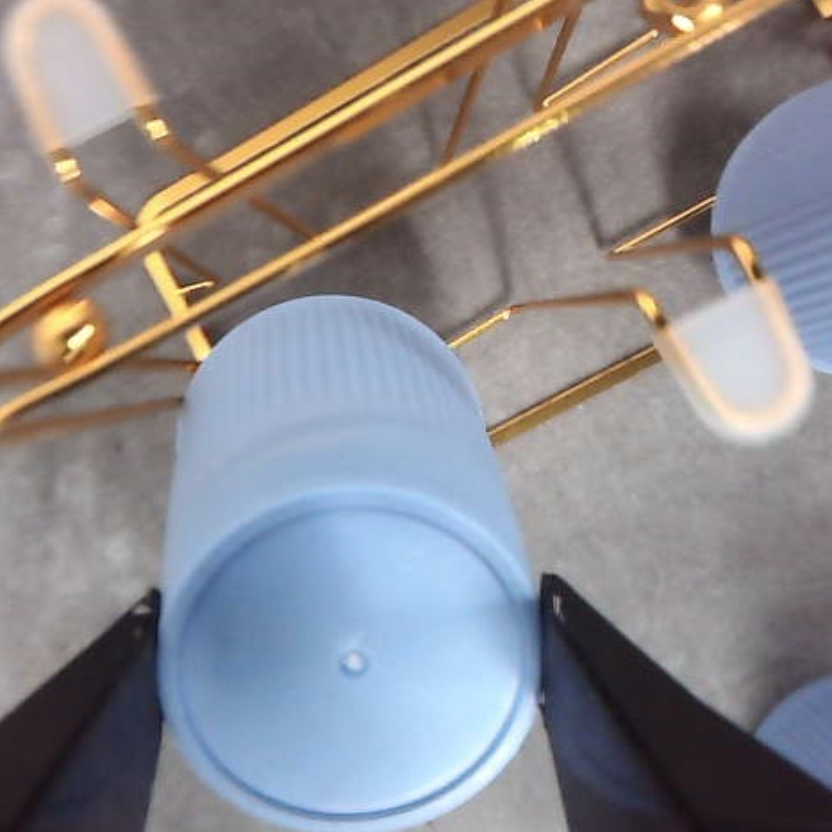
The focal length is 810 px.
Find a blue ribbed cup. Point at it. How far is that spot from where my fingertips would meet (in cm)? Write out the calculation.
Where the fingertips would meet: pixel (359, 613), depth ≈ 12.3 cm
Blue ribbed cup: pixel (349, 627), depth ≈ 11.9 cm
Ahead = object depth - fingertip depth = 11.9 - 12.3 = -0.4 cm
Right of the fingertips ≈ -0.2 cm
Down from the fingertips ≈ 0.1 cm
Distance = √(ahead² + right² + down²) = √((-0.4)² + (-0.2)² + 0.1²) = 0.5 cm
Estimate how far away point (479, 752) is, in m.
0.123
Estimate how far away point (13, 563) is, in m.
0.300
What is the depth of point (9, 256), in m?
0.287
